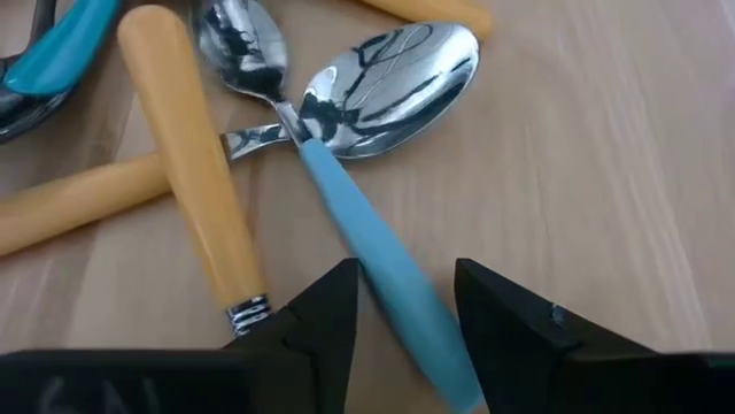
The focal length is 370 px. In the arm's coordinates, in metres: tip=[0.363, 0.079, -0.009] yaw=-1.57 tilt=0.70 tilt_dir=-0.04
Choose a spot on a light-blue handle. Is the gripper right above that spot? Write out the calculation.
Light-blue handle: pixel (385, 259)
Going straight down, the gripper lands at: (404, 271)
Offset right in the picture ~ -0.006 m
Offset up in the picture ~ 0.002 m
Picture right, in the arm's axes = (cos(yaw), sin(yaw)) = (cos(-1.57), sin(-1.57)) = (0.001, -1.000)
Picture up, in the arm's axes = (-sin(yaw), cos(yaw)) = (1.000, 0.001)
Move = offset right * picture right + offset up * picture up = -0.006 * (0.001, -1.000) + 0.002 * (1.000, 0.001) = (0.002, 0.006) m
Target = tip + move = (0.363, 0.079) + (0.002, 0.006) = (0.365, 0.085) m
Distance to move = sqrt(0.002**2 + 0.006**2) = 0.006 m
Lined up (within 0.02 m)? 0.006 < 0.02, so yes
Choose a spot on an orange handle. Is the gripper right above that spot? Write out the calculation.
Orange handle: pixel (188, 150)
Going straight down, the gripper lands at: (404, 271)
Offset right in the picture ~ -0.061 m
Offset up in the picture ~ 0.030 m
Picture right, in the arm's axes = (cos(yaw), sin(yaw)) = (cos(-1.57), sin(-1.57)) = (0.001, -1.000)
Picture up, in the arm's axes = (-sin(yaw), cos(yaw)) = (1.000, 0.001)
Move = offset right * picture right + offset up * picture up = -0.061 * (0.001, -1.000) + 0.030 * (1.000, 0.001) = (0.030, 0.061) m
Target = tip + move = (0.363, 0.079) + (0.030, 0.061) = (0.393, 0.140) m
Distance to move = sqrt(0.030**2 + 0.061**2) = 0.068 m
Lined up (within 0.02 m)? 0.068 >= 0.02, so no
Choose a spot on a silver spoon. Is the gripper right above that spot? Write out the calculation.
Silver spoon: pixel (395, 79)
Going straight down, the gripper lands at: (404, 271)
Offset right in the picture ~ -0.003 m
Offset up in the picture ~ 0.056 m
Picture right, in the arm's axes = (cos(yaw), sin(yaw)) = (cos(-1.57), sin(-1.57)) = (0.001, -1.000)
Picture up, in the arm's axes = (-sin(yaw), cos(yaw)) = (1.000, 0.001)
Move = offset right * picture right + offset up * picture up = -0.003 * (0.001, -1.000) + 0.056 * (1.000, 0.001) = (0.056, 0.003) m
Target = tip + move = (0.363, 0.079) + (0.056, 0.003) = (0.419, 0.082) m
Distance to move = sqrt(0.056**2 + 0.003**2) = 0.056 m
Lined up (within 0.02 m)? 0.056 >= 0.02, so no
